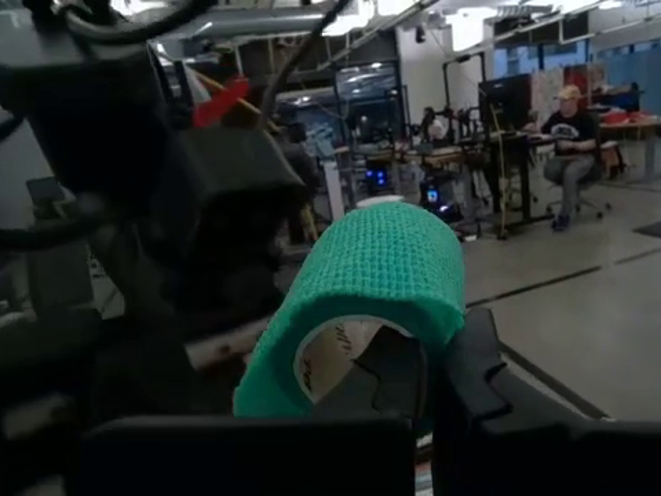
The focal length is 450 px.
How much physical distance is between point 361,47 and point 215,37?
158.5cm

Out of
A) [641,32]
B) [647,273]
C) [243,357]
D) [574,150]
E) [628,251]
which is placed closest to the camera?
[243,357]

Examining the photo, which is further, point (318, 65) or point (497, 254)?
point (318, 65)

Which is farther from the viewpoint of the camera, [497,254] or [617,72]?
[617,72]

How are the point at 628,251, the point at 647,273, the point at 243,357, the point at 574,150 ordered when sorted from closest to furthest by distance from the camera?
the point at 243,357, the point at 647,273, the point at 628,251, the point at 574,150

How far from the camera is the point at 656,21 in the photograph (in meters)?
4.461

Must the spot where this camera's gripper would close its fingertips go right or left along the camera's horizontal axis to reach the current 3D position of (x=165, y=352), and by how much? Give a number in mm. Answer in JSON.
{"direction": "left", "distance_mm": 80}

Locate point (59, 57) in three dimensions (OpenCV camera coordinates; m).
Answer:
(-0.103, -0.073, 0.179)

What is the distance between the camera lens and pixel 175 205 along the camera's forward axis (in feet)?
0.609

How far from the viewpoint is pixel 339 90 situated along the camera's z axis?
16.295 ft

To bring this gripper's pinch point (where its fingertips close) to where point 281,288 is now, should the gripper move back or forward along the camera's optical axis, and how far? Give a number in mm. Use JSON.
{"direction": "forward", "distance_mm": 103}

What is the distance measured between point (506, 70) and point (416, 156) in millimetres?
1544

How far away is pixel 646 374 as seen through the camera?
6.564 ft

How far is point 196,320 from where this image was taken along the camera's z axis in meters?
0.190

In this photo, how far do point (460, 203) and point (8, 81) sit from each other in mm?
4681

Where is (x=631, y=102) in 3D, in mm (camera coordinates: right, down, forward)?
(3319, -1607, 4586)

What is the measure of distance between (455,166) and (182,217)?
468.5 cm

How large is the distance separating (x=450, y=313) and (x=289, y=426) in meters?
0.061

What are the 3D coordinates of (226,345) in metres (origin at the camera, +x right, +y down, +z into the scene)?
(-0.041, 0.039, 0.181)

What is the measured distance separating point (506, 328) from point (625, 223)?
229.0 centimetres

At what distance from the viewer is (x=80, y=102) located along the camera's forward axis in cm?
18.4

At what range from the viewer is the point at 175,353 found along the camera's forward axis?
0.166 meters

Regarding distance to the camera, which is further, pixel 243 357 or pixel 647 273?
pixel 647 273

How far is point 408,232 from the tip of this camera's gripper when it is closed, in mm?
23

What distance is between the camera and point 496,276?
340.1 cm

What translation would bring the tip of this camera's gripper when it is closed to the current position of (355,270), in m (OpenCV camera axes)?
(-0.015, -0.014, -0.010)

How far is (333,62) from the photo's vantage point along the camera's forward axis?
195.61 inches
